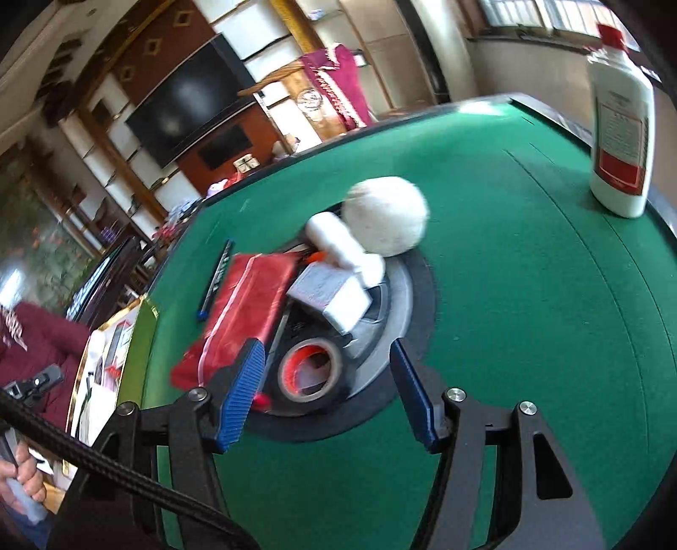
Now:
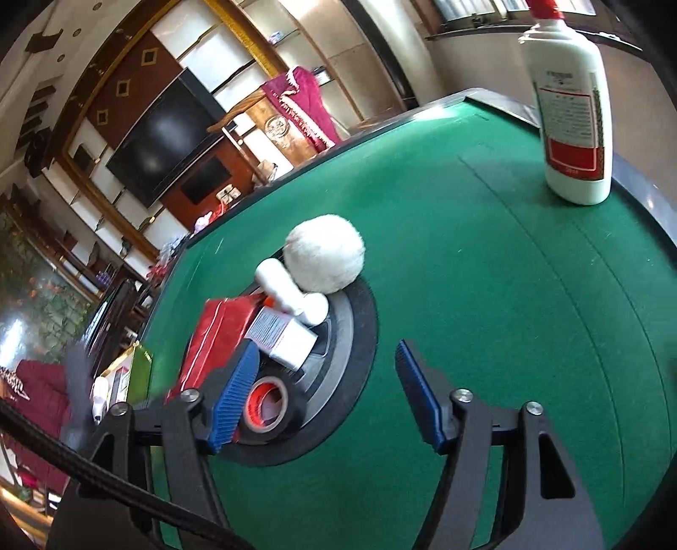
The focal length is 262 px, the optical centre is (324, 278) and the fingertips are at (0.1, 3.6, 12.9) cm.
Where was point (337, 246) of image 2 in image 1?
[405, 207]
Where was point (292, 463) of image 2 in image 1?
[333, 439]
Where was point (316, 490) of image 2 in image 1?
[355, 469]
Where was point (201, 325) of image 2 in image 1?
[229, 278]
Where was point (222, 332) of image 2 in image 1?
[255, 288]
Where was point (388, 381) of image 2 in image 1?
[446, 353]
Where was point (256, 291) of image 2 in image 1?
[295, 249]
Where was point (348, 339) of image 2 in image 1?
[404, 306]
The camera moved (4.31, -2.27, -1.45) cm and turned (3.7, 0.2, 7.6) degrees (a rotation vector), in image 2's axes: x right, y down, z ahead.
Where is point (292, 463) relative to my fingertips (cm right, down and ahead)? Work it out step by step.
Match in image 1: (333, 439)
Lens distortion: too large to triangulate
Depth: about 15.4 cm
Right of the camera: about -2.3 cm
Down from the camera: about 13.5 cm
Offset = (right, down, depth) - fingertips = (-2.3, 13.5, 15.4) - (0.1, 3.6, 12.9) = (-2.4, 9.9, 2.5) cm
Between the fingers? no
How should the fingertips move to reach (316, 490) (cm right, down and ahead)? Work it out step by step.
Match in image 1: (355, 469)
Lens distortion: too large to triangulate
Depth: about 13.2 cm
Right of the camera: about -0.6 cm
Down from the camera: about 14.1 cm
Offset = (right, down, depth) - fingertips = (-0.6, 14.1, 13.2) - (0.1, 3.6, 12.9) = (-0.7, 10.5, 0.3) cm
Between the fingers? no
